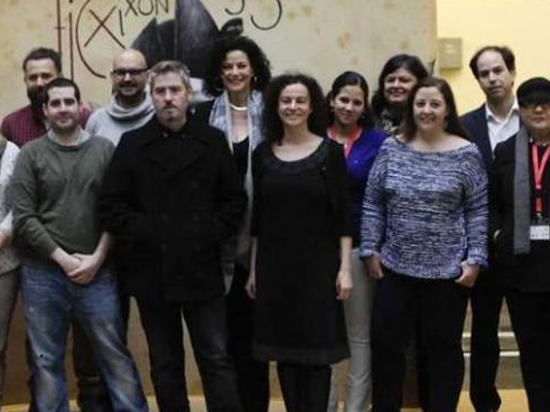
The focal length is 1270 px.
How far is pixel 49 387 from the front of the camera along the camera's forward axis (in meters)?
5.74

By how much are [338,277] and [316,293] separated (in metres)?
0.13

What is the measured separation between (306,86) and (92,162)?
1.02 m

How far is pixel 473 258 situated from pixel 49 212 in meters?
1.88

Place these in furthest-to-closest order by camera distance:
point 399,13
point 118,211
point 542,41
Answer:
point 542,41
point 399,13
point 118,211

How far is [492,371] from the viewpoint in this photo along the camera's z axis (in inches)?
250

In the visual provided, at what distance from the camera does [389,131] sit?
6152 mm

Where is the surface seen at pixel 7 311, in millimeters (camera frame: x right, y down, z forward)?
(-1213, 480, 5814)

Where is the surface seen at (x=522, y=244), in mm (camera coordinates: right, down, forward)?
(1082, 169, 5515)

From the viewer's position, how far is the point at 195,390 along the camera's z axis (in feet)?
23.8

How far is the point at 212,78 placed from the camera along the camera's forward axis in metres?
6.13

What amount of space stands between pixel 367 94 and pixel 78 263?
1585 mm

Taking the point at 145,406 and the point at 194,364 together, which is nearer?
the point at 145,406

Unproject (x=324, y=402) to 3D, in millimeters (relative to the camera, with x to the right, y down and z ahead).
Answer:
(219, 874, 5638)

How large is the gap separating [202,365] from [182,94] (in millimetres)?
1203

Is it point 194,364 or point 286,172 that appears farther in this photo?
point 194,364

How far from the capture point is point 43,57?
249 inches

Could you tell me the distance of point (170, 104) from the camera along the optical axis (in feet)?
18.2

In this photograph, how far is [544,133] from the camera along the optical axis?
18.4 ft

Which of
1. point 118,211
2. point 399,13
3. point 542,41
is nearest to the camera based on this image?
point 118,211

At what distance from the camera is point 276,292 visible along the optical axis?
18.4 feet

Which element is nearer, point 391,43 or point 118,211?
point 118,211

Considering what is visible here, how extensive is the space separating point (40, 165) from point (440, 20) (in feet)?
28.1
